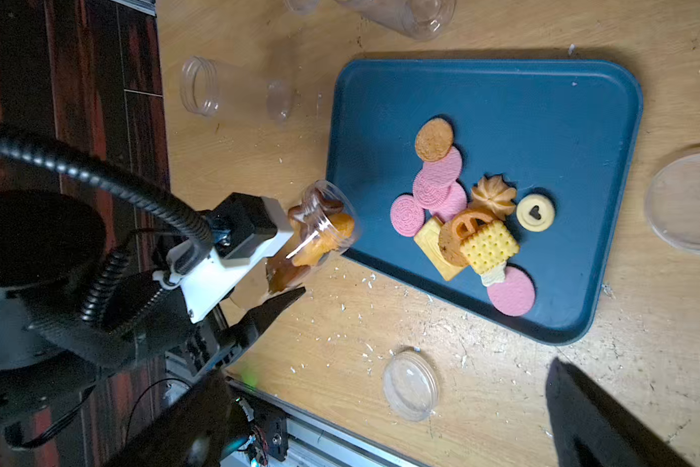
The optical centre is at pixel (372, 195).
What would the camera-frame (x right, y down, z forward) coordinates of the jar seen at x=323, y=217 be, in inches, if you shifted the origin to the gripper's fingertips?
-2.0, -1.2, 7.4

